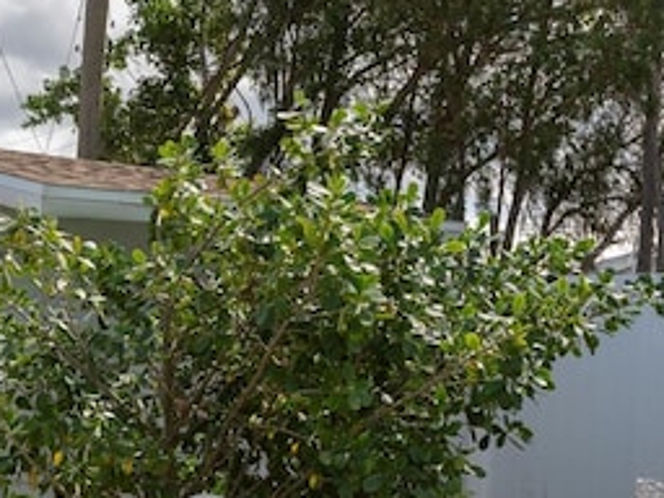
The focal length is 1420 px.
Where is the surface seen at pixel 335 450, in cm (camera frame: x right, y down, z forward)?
(2, 97, 682)

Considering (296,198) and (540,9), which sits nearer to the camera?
(296,198)

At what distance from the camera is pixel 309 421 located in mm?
6956

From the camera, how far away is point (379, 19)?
20097mm

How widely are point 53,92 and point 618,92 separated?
9.95m

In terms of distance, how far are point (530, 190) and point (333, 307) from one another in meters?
15.5

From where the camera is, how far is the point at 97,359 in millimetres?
7281

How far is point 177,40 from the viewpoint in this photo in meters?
23.0

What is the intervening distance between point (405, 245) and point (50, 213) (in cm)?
309

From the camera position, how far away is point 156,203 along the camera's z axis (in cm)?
705

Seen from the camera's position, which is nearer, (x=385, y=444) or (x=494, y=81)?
(x=385, y=444)

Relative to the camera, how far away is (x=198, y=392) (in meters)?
7.22

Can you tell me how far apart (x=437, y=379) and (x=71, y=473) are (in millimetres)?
1964

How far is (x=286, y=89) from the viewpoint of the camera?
21847 millimetres

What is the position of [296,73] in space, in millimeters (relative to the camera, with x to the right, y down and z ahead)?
(-539, -2643, 21680)

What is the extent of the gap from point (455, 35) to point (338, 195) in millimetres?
13904

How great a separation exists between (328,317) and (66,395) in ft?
4.81

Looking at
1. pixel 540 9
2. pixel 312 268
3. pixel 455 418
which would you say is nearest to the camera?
pixel 312 268

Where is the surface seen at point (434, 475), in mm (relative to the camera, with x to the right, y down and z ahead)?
(510, 1133, 7075)

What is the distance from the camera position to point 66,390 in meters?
7.17

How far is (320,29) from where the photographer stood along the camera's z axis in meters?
21.2

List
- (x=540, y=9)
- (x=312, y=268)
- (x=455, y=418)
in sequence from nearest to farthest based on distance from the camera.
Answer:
(x=312, y=268), (x=455, y=418), (x=540, y=9)

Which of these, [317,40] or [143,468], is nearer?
[143,468]
